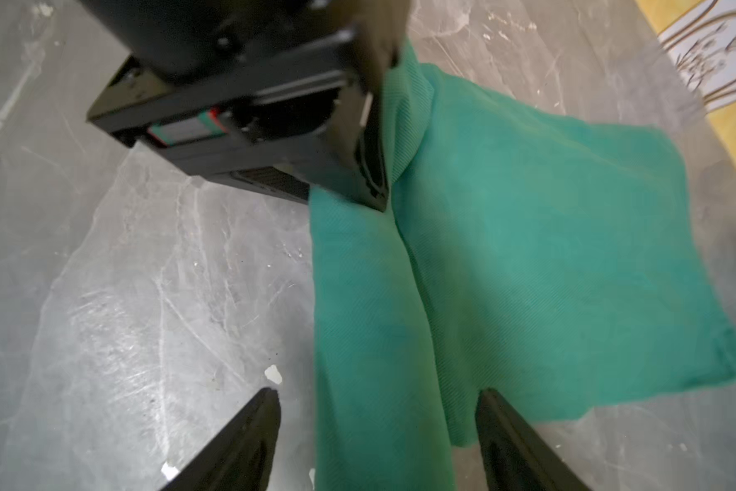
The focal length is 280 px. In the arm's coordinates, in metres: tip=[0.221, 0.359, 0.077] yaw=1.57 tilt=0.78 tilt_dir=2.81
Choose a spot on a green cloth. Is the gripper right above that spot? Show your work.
Green cloth: pixel (549, 243)
Going straight down, the gripper lands at: (334, 370)
Error right in the picture ≈ 0.142 m
Error up in the picture ≈ 0.075 m
Picture right, in the arm's axes = (cos(yaw), sin(yaw)) = (cos(1.57), sin(1.57)) = (0.001, 1.000)
Picture up, in the arm's axes = (-sin(yaw), cos(yaw)) = (-1.000, 0.001)
Move = error right × picture right + error up × picture up = 0.142 × (0.001, 1.000) + 0.075 × (-1.000, 0.001) = (-0.075, 0.142) m
Target = tip + move = (0.221, 0.359) + (-0.075, 0.142) = (0.146, 0.501) m
Distance to move = √((-0.075)² + 0.142²) = 0.161 m
Lined up (within 0.02 m)? 0.161 ≥ 0.02, so no
